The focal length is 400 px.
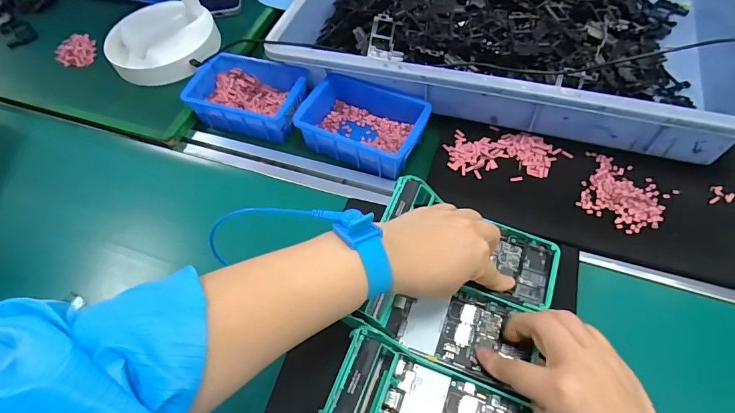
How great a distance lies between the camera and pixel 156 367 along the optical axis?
8.20 inches

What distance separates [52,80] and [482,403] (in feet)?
2.294

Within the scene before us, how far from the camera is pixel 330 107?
53.0 centimetres

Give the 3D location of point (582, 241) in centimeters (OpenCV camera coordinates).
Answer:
(21.8, 3.6, 41.0)

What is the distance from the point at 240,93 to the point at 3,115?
0.324m

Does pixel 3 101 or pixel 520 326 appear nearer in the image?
pixel 520 326

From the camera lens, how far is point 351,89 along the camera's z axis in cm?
51.9

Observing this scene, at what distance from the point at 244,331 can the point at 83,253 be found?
0.491 meters

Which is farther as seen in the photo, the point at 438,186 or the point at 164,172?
the point at 164,172

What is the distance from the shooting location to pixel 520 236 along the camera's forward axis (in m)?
0.403

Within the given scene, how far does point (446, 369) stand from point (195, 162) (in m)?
0.572

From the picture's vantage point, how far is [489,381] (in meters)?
0.338

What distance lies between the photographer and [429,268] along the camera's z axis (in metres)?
0.306

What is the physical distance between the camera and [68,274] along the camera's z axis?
57.3 cm

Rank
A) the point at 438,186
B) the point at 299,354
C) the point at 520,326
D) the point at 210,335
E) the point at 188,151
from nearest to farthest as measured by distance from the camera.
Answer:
the point at 210,335 < the point at 520,326 < the point at 299,354 < the point at 438,186 < the point at 188,151

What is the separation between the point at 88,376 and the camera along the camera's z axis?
7.05 inches

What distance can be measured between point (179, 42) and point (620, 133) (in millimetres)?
574

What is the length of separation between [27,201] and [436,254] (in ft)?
1.793

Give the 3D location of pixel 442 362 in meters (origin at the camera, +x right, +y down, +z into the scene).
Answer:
(0.063, 0.133, 0.344)

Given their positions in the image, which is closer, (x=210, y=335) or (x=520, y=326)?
(x=210, y=335)

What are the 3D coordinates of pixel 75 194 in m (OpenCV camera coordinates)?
(-0.422, -0.018, 0.582)

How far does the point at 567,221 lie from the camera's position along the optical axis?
16.55 inches

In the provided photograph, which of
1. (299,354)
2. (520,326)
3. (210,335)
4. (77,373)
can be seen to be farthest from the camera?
(299,354)
